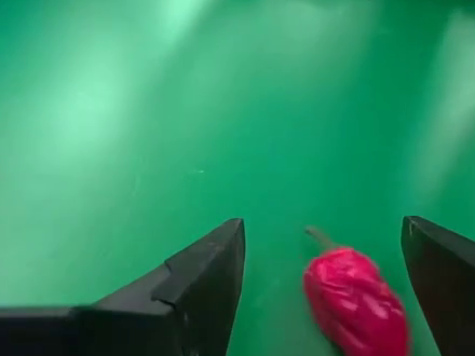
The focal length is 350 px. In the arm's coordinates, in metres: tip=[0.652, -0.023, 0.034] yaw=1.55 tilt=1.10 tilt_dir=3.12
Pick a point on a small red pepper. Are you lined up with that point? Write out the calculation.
Small red pepper: at (355, 305)
Where the gripper would land if lowered vertically: (312, 263)
Gap right in the image ≈ 0.012 m
Gap up in the image ≈ -0.016 m
Image right, in the arm's axes = (cos(yaw), sin(yaw)) = (cos(1.55), sin(1.55)) = (0.021, 1.000)
Image up, in the arm's axes = (-sin(yaw), cos(yaw)) = (-1.000, 0.021)
Move = gap right × image right + gap up × image up = 0.012 × (0.021, 1.000) + (-0.016) × (-1.000, 0.021) = (0.016, 0.012) m
Target = tip + move = (0.652, -0.023) + (0.016, 0.012) = (0.668, -0.011) m
Distance to move = √(0.016² + 0.012²) = 0.02000 m
Lined up (within 0.02 m)? 0.02000 ≥ 0.02, so no
